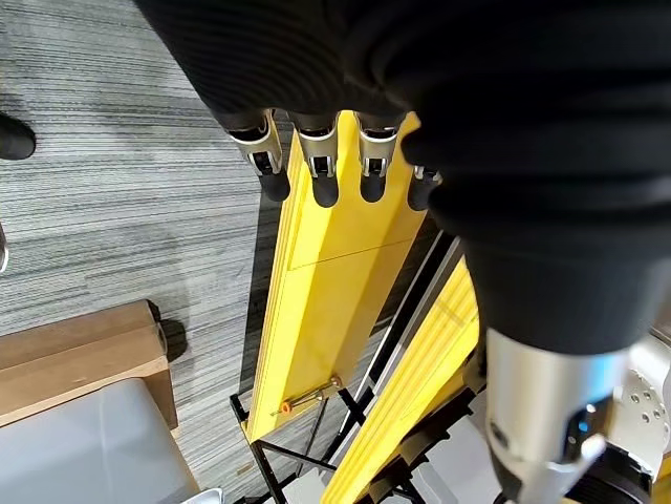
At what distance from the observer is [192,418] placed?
1.324m

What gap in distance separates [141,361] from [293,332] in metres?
0.383

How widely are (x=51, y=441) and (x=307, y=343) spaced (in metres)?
0.637

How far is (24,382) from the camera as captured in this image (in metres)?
0.608

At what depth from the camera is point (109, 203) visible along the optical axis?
25.81 inches

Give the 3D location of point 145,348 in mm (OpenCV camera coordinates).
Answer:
(-437, 168, 732)

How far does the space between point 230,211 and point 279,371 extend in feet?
1.740

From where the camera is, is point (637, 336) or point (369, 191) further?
point (369, 191)

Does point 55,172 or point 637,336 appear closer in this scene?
point 637,336

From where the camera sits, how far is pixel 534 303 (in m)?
0.061

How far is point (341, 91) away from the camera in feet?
0.271

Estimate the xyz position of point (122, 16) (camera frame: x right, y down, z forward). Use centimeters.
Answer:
(-33.8, -39.3, 50.1)

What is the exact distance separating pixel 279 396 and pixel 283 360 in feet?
0.737

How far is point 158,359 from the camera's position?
726 mm

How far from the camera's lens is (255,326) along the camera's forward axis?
119.5 cm

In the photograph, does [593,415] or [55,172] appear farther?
[55,172]

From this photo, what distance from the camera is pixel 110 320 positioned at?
0.761 meters
